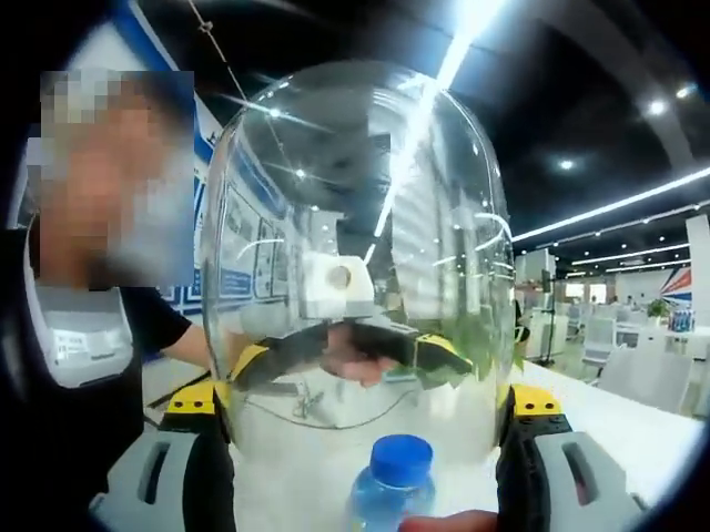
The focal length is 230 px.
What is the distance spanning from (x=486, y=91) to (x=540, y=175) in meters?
1.527

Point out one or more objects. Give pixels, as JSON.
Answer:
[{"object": "blue-capped Mizone bottle", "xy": [388, 488]}, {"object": "clear glass dome cover", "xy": [355, 255]}]

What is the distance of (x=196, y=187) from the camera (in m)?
1.622

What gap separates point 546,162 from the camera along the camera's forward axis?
202.5 centimetres

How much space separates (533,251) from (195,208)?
18.011 feet

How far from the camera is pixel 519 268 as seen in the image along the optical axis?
4129 mm

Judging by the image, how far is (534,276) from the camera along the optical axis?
143.76 inches

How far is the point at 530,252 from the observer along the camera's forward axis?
12.910ft

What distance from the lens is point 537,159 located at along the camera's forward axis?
2053mm

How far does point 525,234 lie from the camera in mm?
3853

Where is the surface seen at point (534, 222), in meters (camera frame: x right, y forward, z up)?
(3.072, 3.375, 0.925)

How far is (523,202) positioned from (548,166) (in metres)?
0.978

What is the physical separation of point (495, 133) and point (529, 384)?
8.294ft

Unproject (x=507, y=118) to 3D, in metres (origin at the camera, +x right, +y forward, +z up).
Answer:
(1.483, 1.697, 1.609)

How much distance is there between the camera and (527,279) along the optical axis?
381.4 cm
